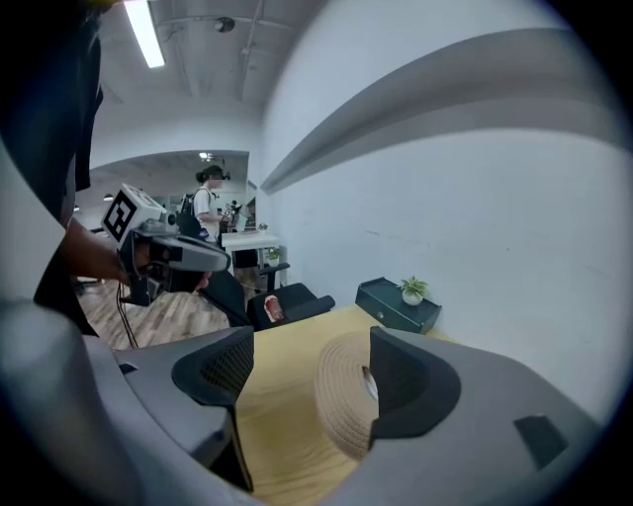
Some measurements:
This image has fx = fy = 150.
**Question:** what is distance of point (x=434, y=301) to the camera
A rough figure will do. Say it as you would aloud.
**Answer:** three hundred eighty-five millimetres

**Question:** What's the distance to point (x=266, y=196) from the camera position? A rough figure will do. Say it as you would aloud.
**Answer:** two thousand three hundred forty-six millimetres

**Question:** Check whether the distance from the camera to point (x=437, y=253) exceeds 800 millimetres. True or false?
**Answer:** false

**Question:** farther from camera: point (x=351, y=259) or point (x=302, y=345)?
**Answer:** point (x=351, y=259)

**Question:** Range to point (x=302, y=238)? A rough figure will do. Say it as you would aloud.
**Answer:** one thousand two hundred forty millimetres

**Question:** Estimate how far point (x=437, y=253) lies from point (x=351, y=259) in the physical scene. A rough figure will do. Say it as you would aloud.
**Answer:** four hundred four millimetres

